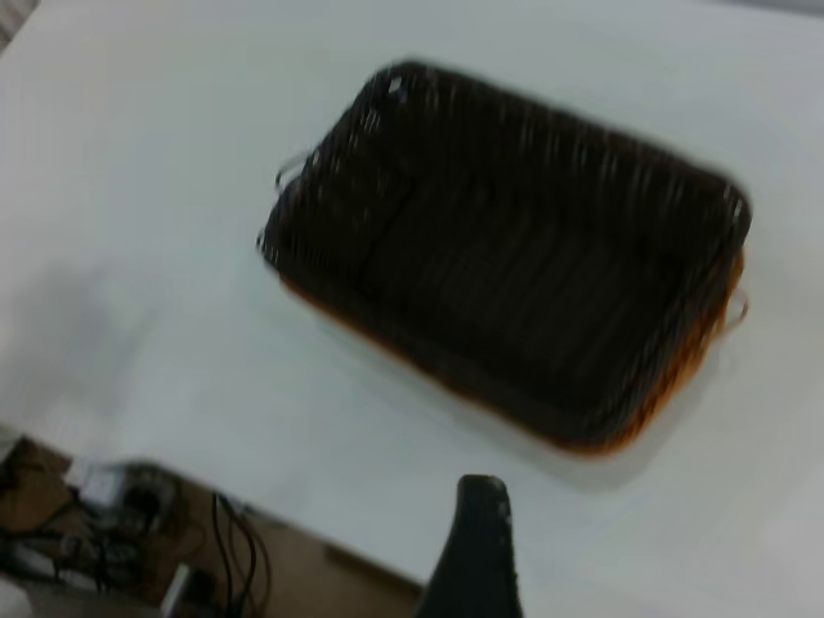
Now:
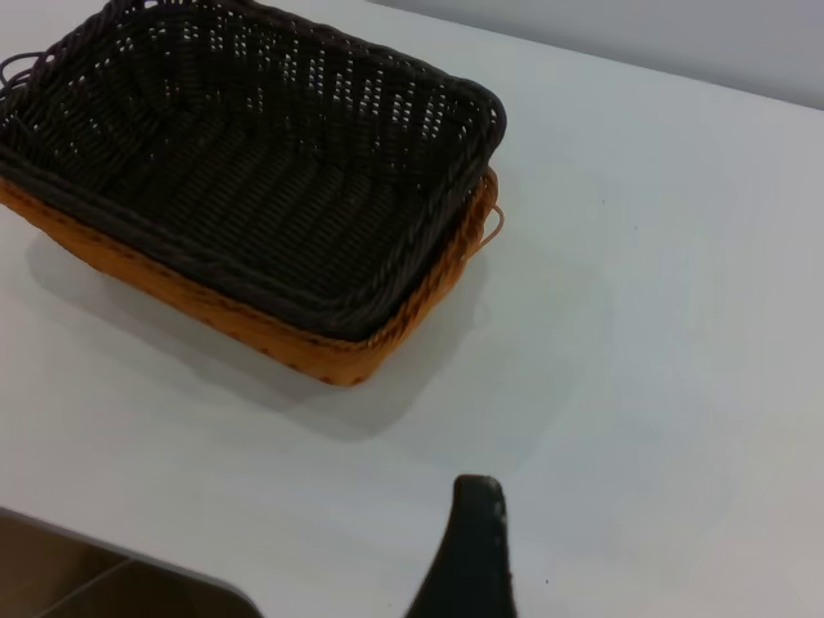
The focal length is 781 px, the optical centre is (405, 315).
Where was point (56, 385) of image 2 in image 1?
[344, 435]
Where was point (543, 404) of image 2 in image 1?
[792, 473]
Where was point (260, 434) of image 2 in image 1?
[512, 490]
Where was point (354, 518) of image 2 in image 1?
[599, 577]
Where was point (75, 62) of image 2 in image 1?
[337, 156]
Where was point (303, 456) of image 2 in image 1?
[550, 514]
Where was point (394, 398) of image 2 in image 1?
[636, 460]
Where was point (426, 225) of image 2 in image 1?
[662, 345]
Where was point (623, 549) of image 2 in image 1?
out of view
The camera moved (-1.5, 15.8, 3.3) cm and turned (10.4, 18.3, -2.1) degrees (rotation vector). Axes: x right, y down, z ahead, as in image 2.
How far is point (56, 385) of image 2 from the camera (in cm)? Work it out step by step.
In image 1: (344, 435)
Lens distortion: small
Corrected for the turn = (344, 435) rotated by (-10.4, -18.3, 2.1) degrees = (59, 597)
Parallax in y = 597 - 385 = 212 px
Pixels from centre = 597 - 315 = 282 px
Depth = (focal length * move down - pixels from centre * move ahead) / parallax = (781 * 15.8 - 282 * 3.3) / 212 = (12339.8 - 930.6) / 212 = 11409.2 / 212 = 53.8 cm
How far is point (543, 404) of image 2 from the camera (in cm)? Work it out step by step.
In image 1: (792, 473)
Lens distortion: small
Corrected for the turn = (792, 473) rotated by (-10.4, -18.3, 2.1) degrees = (519, 615)
Parallax in y = 615 - 404 = 211 px
Pixels from centre = 615 - 315 = 300 px
Depth = (focal length * move down - pixels from centre * move ahead) / parallax = (781 * 15.8 - 300 * 3.3) / 211 = (12339.8 - 990) / 211 = 11349.8 / 211 = 53.8 cm
